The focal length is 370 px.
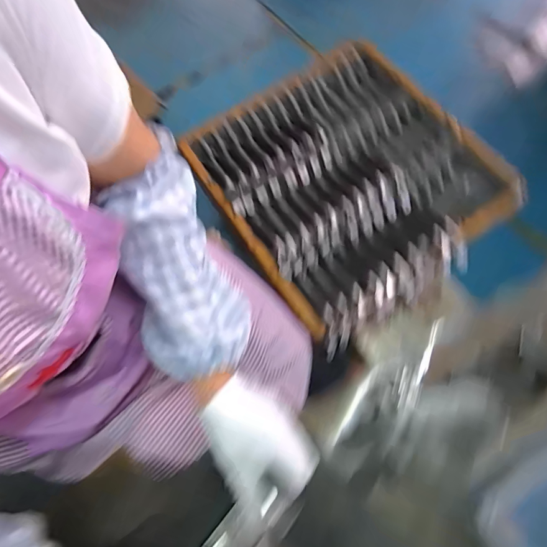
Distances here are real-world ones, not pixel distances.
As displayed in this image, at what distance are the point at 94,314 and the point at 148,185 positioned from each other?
13.2cm

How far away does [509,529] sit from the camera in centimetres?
32.6

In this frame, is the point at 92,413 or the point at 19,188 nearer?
the point at 19,188

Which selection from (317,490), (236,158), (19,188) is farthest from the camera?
(236,158)

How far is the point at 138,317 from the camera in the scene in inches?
16.56

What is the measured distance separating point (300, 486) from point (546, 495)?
0.716 ft

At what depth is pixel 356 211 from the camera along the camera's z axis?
76.8 cm

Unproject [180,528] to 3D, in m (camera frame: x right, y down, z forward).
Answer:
(-0.094, 0.259, 0.379)

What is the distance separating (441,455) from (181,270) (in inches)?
12.13

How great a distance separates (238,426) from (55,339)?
17.5 cm

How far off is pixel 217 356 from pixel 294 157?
577 mm

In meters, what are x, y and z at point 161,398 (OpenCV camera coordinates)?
(-0.141, 0.158, 0.470)

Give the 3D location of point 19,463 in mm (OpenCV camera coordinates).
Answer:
(-290, 217, 426)

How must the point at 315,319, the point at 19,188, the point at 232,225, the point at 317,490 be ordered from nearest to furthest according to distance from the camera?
the point at 19,188 < the point at 317,490 < the point at 315,319 < the point at 232,225

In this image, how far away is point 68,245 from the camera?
245 millimetres

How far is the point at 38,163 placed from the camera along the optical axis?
228 millimetres

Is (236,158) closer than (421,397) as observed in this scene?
No

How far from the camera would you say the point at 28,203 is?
0.219 m

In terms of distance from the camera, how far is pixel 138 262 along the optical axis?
1.207ft

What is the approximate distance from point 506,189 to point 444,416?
0.659 metres

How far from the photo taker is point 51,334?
0.258m

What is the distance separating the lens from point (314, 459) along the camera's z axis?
0.355m

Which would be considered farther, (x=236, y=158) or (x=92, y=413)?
(x=236, y=158)
